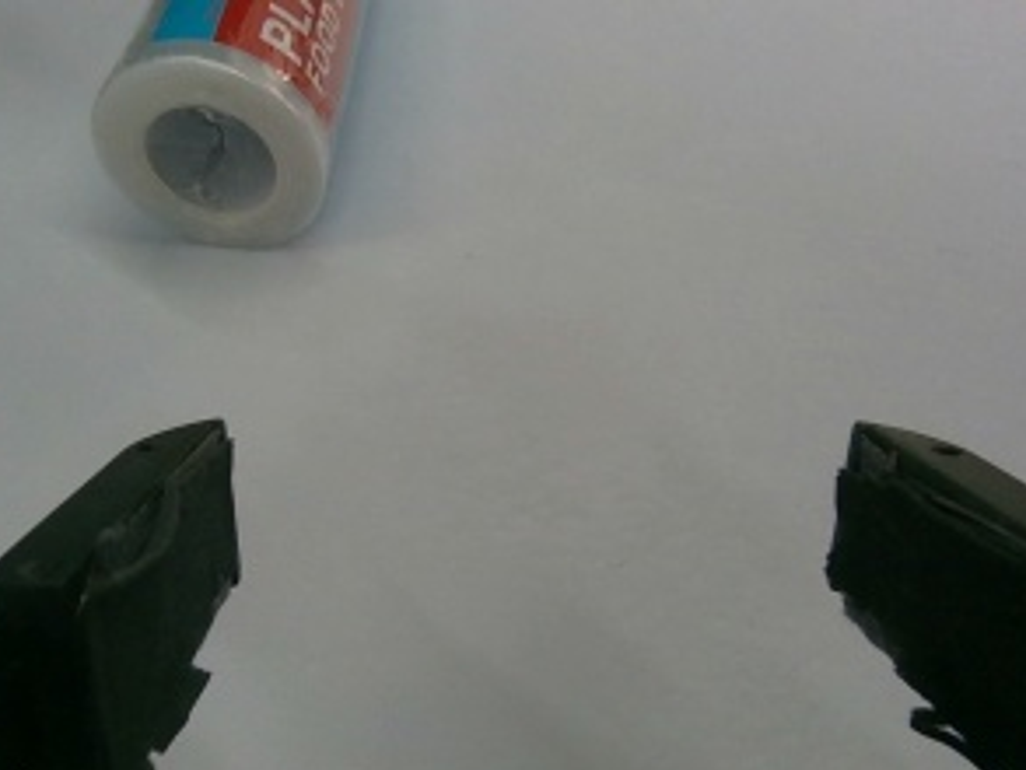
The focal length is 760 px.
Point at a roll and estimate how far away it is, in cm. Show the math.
Position in the image: (218, 106)
Endpoints: (106, 83), (335, 132)
Span in pixels = √((335 - 106)² + (132 - 83)²) = 234 px
True span ≈ 5.8 cm
Depth = focal length × true span / span in pixels = 760 × 5.8 / 234 = 18.8 cm
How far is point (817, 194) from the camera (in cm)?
25.6
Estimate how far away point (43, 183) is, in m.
0.231
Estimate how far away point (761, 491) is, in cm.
19.0
